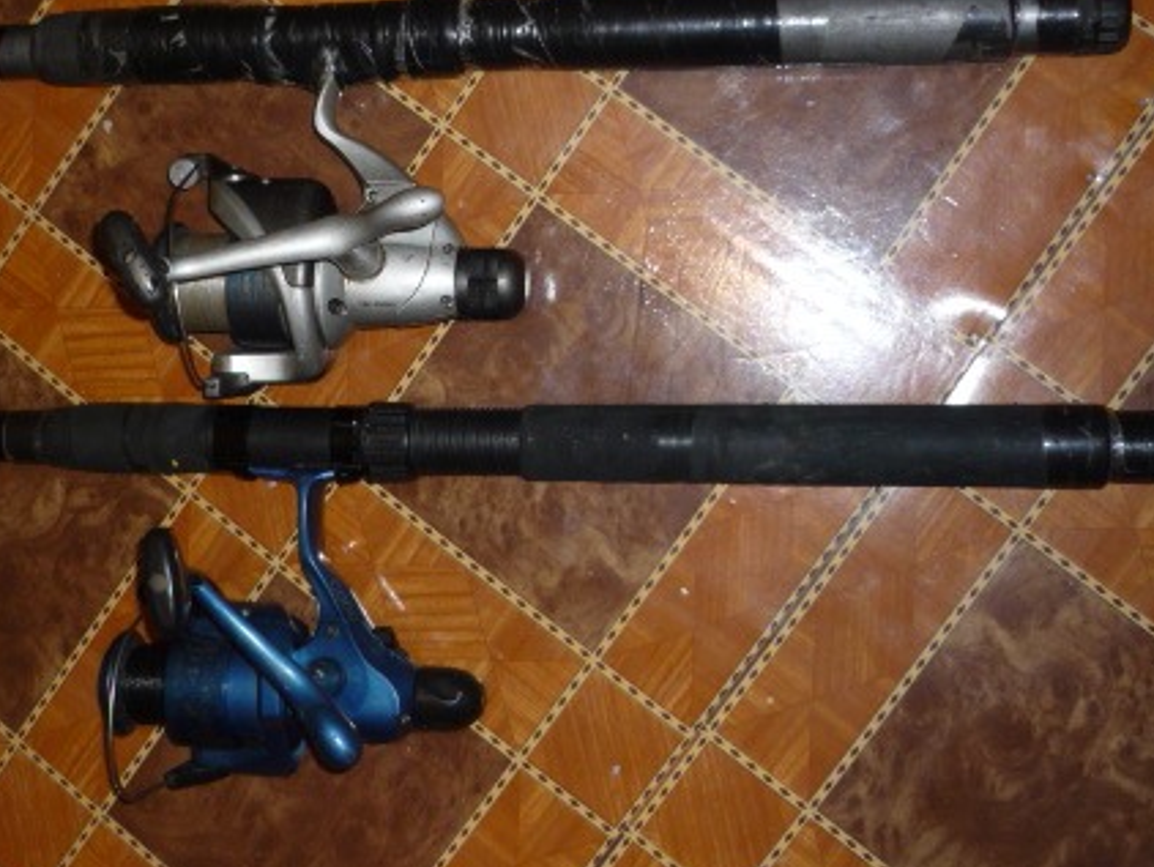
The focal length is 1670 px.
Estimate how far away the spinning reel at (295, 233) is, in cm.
60.2
